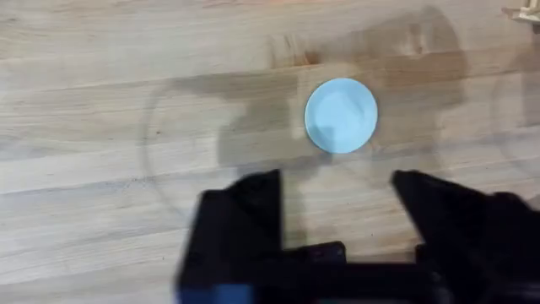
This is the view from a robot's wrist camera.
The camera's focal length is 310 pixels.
**Please check if the plate at <341, 116>'s width goes beyond 28 centimeters.**
No.

**Depth reading at the plate at <341, 116>? Answer in a sentence.**
Its depth is about 47.5 centimeters.

